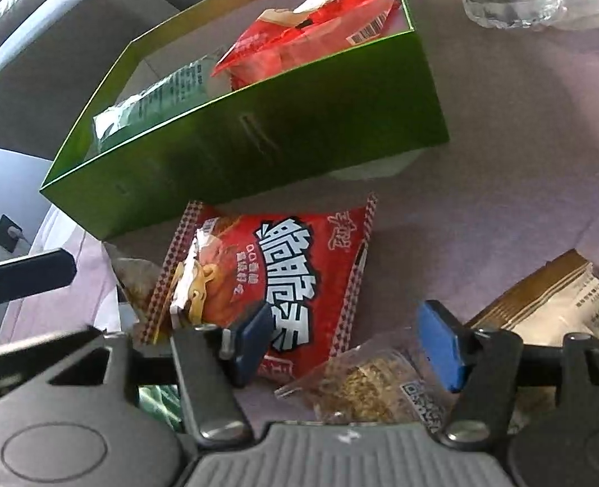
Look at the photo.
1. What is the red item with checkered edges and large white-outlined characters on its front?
A food packet
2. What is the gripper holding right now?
Nothing, its jaws are open
3. If you measured straight from the green box seen at [286, 140] to the red noodle packet seen at [280, 280] with a ruler, what would you get? Answer in a sentence.
As the crow flies, the green box seen at [286, 140] to the red noodle packet seen at [280, 280] is 7.9 cm.
4. Let me know the depth of the point at [136, 168]. Answer in a sentence.
The range from the camera to the point at [136, 168] is 23.7 cm.
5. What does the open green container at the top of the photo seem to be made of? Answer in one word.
Cardboard
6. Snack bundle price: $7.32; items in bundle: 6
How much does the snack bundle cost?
The snack bundle costs $7.32.
7. Tell me which of the red noodle packet seen at [280, 280] and the spot seen at [61, 5] is more distant from the lens. Answer in a sentence.
Checking the red noodle packet seen at [280, 280] against the spot seen at [61, 5], the farther from the camera turns out to be the spot seen at [61, 5].
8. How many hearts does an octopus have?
An octopus has three hearts.
9. Tell me by how much the point at [174, 187] is farther from the camera than the green box seen at [286, 140]. Answer in a sentence.
Subtracting the depth of the green box seen at [286, 140] from that of the point at [174, 187] gives 3.8 cm.
